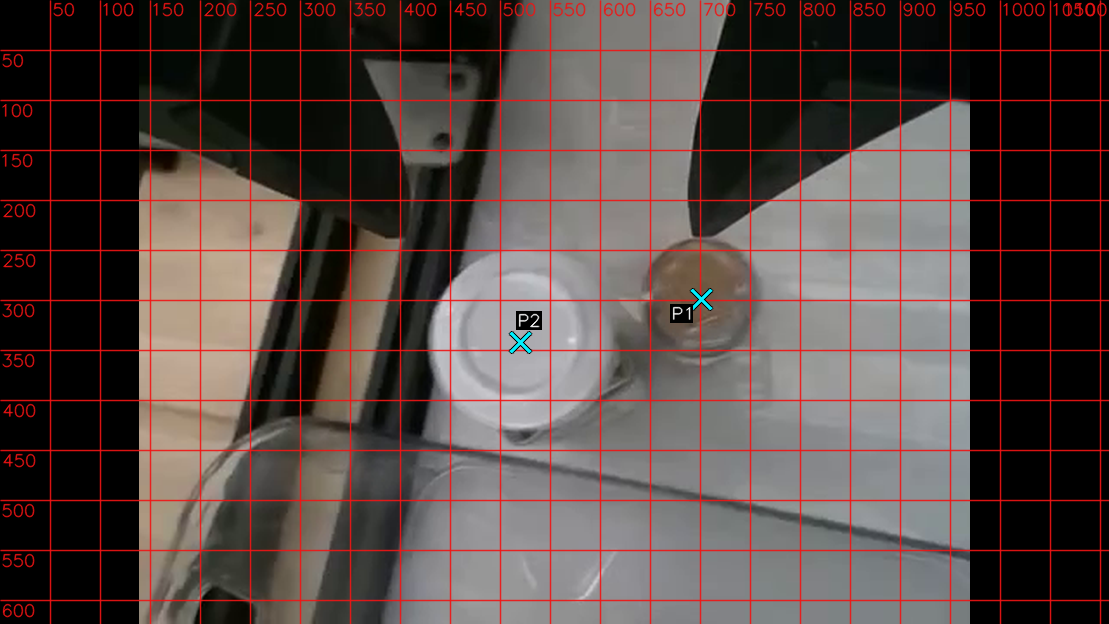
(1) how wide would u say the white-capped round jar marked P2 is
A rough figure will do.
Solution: Roughly 0.05 m.
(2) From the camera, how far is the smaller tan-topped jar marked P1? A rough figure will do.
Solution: Roughly 0.18 m.
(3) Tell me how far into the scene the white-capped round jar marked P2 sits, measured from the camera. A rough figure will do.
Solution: Roughly 0.13 m.
